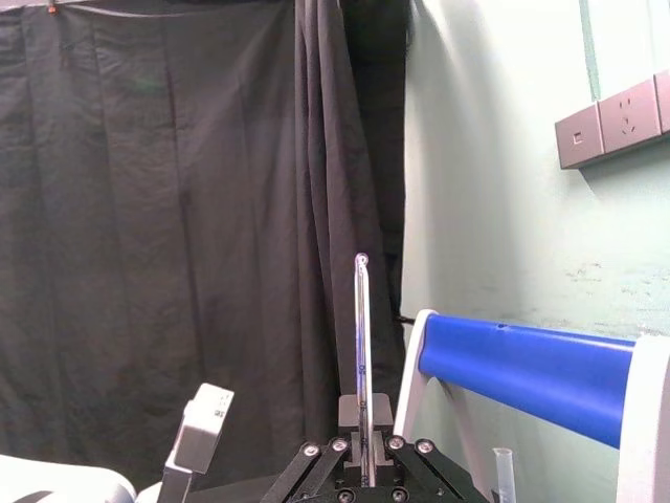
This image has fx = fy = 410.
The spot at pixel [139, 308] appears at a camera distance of 113.4cm.
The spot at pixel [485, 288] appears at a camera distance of 101.2cm.
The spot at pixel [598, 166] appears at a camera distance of 69.5cm.
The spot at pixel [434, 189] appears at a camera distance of 119.2cm.
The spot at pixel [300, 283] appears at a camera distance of 103.0cm.
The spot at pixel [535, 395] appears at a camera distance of 33.0cm.
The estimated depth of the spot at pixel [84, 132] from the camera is 114.0cm.
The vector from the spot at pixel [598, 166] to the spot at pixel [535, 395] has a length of 53.4cm.
